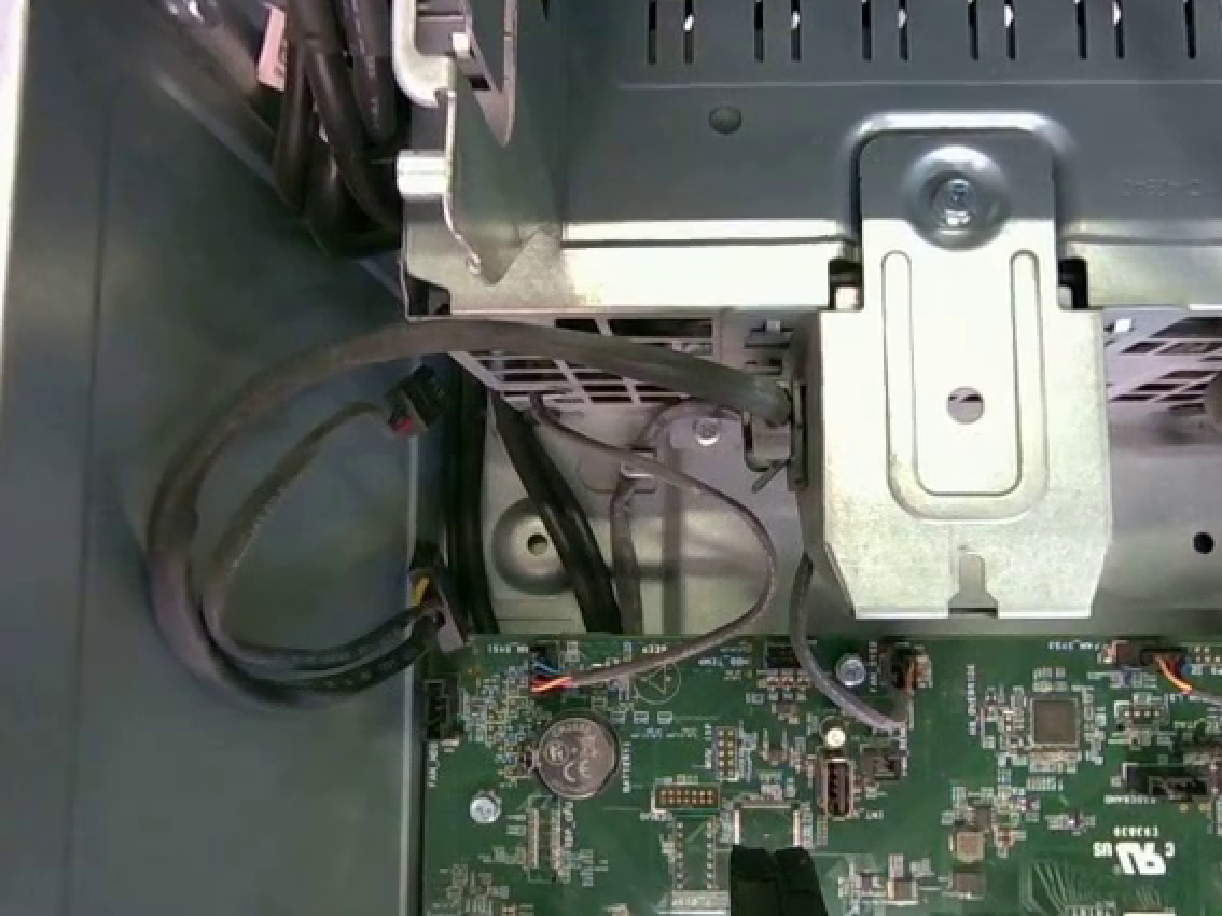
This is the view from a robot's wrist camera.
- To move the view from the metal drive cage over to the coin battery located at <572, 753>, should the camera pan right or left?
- left
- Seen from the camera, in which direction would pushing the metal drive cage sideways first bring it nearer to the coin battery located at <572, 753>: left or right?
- left
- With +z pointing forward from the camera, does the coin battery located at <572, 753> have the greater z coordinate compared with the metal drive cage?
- yes
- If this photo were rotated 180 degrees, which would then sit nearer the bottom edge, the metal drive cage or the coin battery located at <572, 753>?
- the metal drive cage
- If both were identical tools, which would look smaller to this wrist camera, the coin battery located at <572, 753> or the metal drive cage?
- the coin battery
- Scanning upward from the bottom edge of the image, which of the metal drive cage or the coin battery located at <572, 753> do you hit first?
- the coin battery
